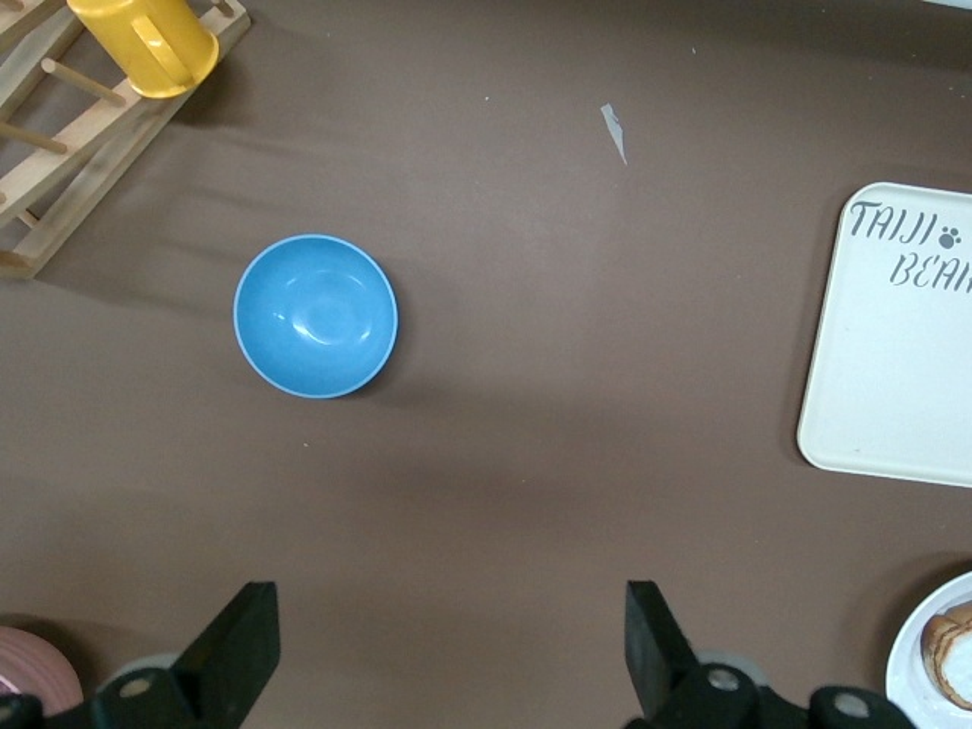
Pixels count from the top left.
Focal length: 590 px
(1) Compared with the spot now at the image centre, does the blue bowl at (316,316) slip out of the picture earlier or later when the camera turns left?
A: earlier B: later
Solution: B
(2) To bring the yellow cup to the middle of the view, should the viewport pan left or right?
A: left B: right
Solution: A
